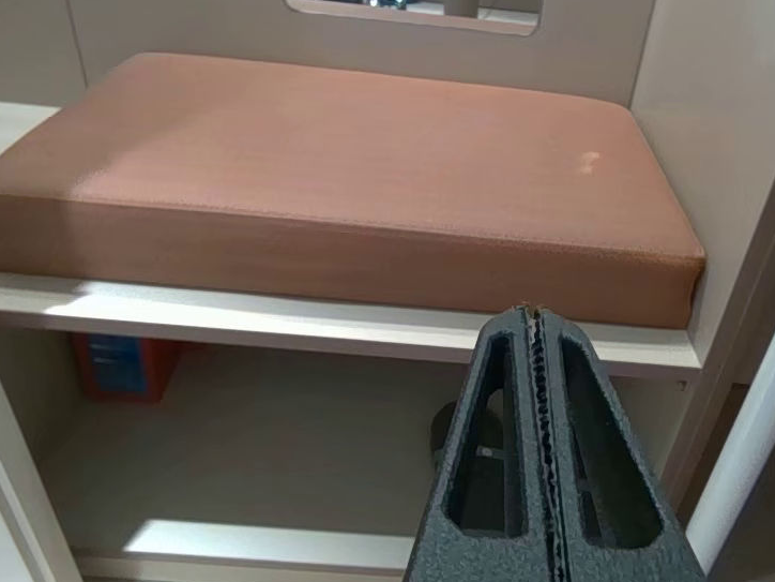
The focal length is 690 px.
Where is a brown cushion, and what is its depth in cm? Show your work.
Position in the image: (248, 176)
Endpoints: (1, 155), (683, 213)
Apparent size = √((683 - 1)² + (213 - 155)²) = 684 px
True size ≈ 64.8 cm
Depth = focal length · true size / apparent size = 690 · 64.8 / 684 = 65.4 cm
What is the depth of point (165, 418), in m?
0.979
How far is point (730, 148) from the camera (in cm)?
59.8
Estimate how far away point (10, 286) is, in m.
0.628
